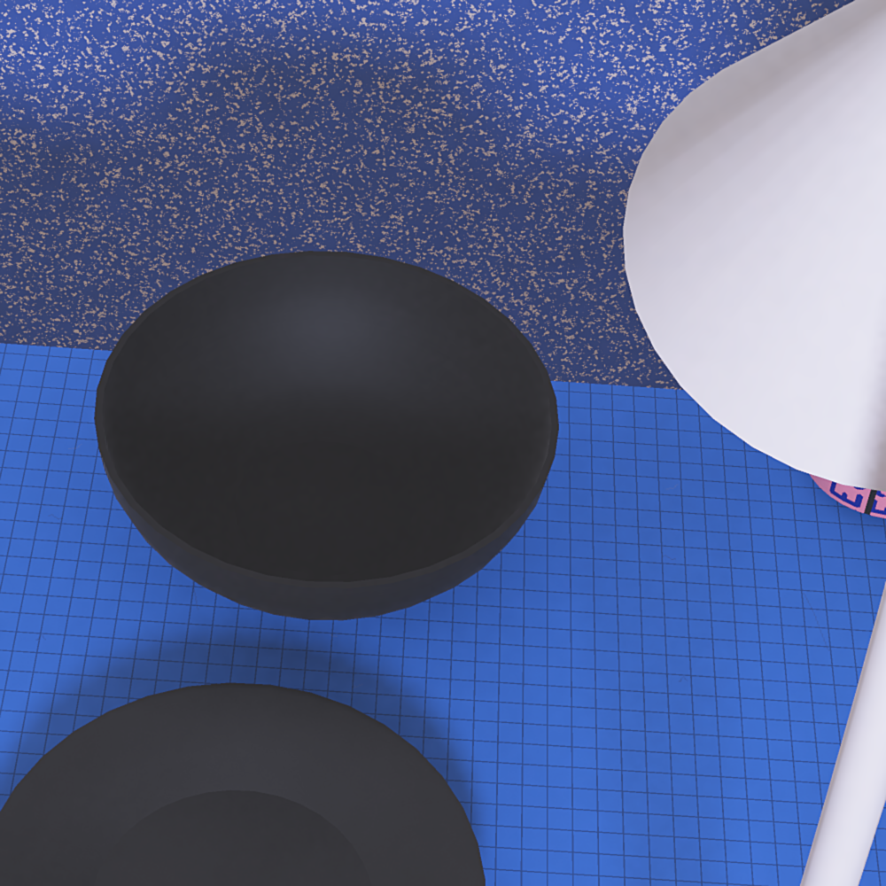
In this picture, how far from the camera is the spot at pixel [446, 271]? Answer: 146 centimeters
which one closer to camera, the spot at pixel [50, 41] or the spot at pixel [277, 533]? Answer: The spot at pixel [277, 533]
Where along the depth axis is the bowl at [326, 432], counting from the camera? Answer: 100 centimeters
